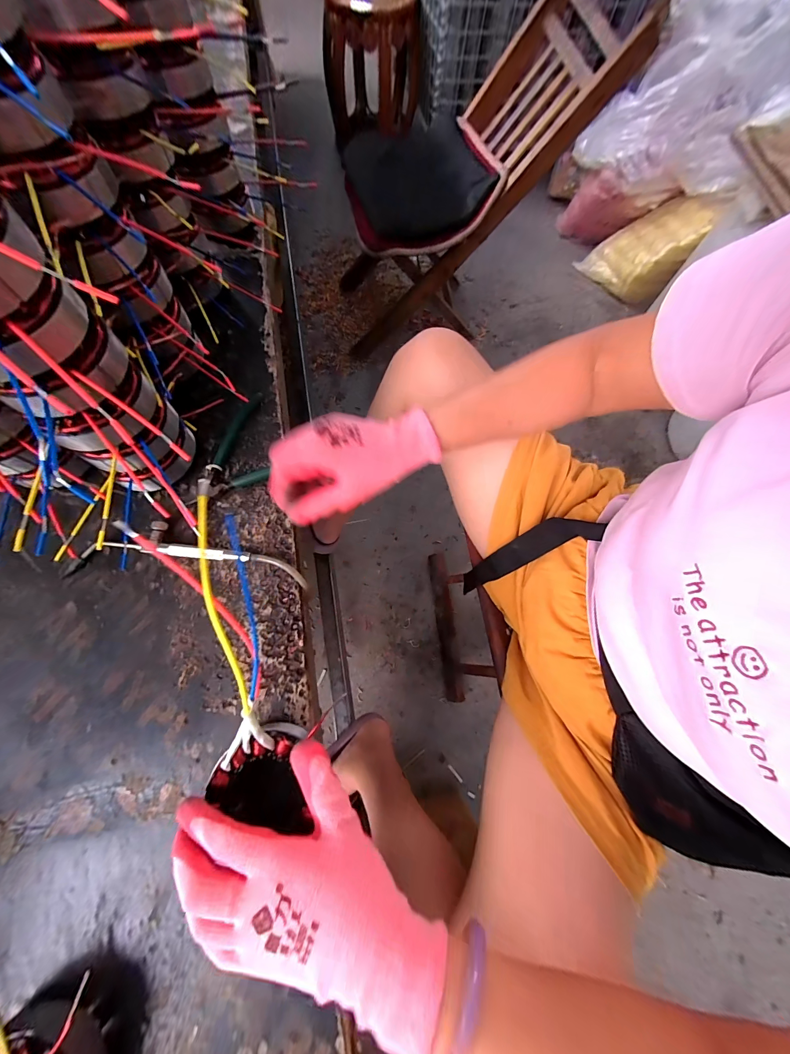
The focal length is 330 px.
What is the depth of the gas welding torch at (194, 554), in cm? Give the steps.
Endpoints: (111, 542), (308, 585)
Actual size ~ 20.0 cm
Size in the image = sqrt((308 - 111)**2 + (585 - 542)**2) = 202 px
Distance = focal length * actual size / size in the image = 330 * 20.0 / 202 = 32.7 cm
